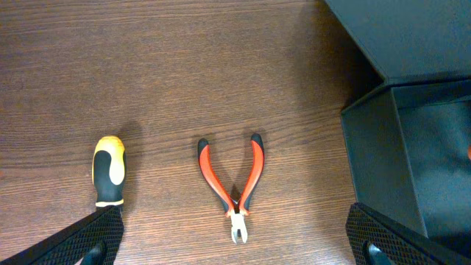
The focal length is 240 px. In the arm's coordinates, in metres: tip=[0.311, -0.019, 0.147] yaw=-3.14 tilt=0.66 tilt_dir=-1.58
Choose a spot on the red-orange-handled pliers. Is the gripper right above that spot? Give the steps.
Red-orange-handled pliers: pixel (236, 213)
Going straight down, the gripper lands at: (234, 197)
Offset right in the image ≈ 0.003 m
Offset up in the image ≈ -0.016 m
Image right, in the arm's axes = (cos(yaw), sin(yaw)) = (cos(-3.14), sin(-3.14)) = (-1.000, -0.002)
Image up, in the arm's axes = (-sin(yaw), cos(yaw)) = (0.002, -1.000)
Move = offset right × image right + offset up × image up = 0.003 × (-1.000, -0.002) + (-0.016) × (0.002, -1.000) = (-0.003, 0.016) m
New position = tip + move = (0.311, -0.019) + (-0.003, 0.016) = (0.308, -0.003) m
Length of the move = √((-0.003)² + 0.016²) = 0.016 m
Lined up (within 0.02 m)? 0.016 < 0.02, so yes
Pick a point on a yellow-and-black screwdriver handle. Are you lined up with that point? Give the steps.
Yellow-and-black screwdriver handle: pixel (108, 168)
Going straight down, the gripper lands at: (234, 197)
Offset right in the image ≈ -0.117 m
Offset up in the image ≈ 0.025 m
Image right, in the arm's axes = (cos(yaw), sin(yaw)) = (cos(-3.14), sin(-3.14)) = (-1.000, -0.002)
Image up, in the arm's axes = (-sin(yaw), cos(yaw)) = (0.002, -1.000)
Move = offset right × image right + offset up × image up = -0.117 × (-1.000, -0.002) + 0.025 × (0.002, -1.000) = (0.117, -0.025) m
New position = tip + move = (0.311, -0.019) + (0.117, -0.025) = (0.428, -0.044) m
Length of the move = √(0.117² + (-0.025)²) = 0.120 m
Lined up (within 0.02 m)? 0.120 ≥ 0.02, so no
